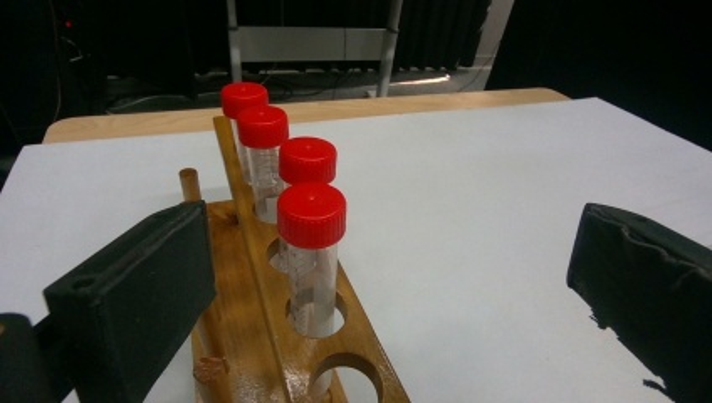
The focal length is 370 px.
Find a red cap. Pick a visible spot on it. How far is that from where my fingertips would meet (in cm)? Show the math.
Where the fingertips would meet: pixel (387, 226), depth ≈ 11.4 cm
Red cap: pixel (309, 202), depth ≈ 10.7 cm
Ahead = object depth - fingertip depth = 10.7 - 11.4 = -0.7 cm
Right of the fingertips ≈ -2.3 cm
Down from the fingertips ≈ -0.7 cm
Total distance = √(ahead² + right² + down²) = √((-0.7)² + (-2.3)² + (-0.7)²) = 2.5 cm
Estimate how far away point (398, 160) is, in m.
0.390
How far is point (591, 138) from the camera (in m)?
0.498
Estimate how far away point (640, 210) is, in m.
0.371
